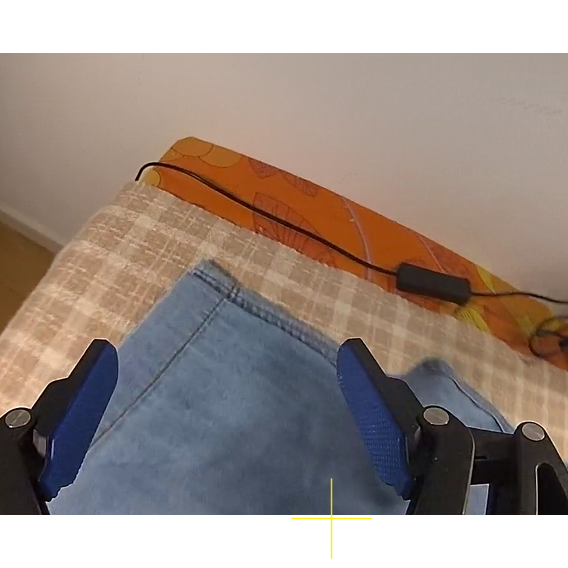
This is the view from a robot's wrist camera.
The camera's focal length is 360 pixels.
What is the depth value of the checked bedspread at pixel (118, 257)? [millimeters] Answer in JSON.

{"value_mm": 204}

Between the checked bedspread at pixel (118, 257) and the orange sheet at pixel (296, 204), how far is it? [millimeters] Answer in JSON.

{"value_mm": 141}

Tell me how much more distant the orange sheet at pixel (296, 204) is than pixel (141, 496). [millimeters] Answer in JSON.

{"value_mm": 144}

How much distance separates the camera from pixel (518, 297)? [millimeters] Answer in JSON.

{"value_mm": 308}

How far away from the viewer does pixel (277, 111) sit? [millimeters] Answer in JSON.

{"value_mm": 254}

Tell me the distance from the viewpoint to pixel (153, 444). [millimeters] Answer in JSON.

{"value_mm": 151}

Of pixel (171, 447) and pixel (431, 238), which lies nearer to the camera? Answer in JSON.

{"value": "pixel (171, 447)"}

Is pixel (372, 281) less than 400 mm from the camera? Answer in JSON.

{"value": true}

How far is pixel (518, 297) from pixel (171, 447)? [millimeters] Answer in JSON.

{"value_mm": 330}

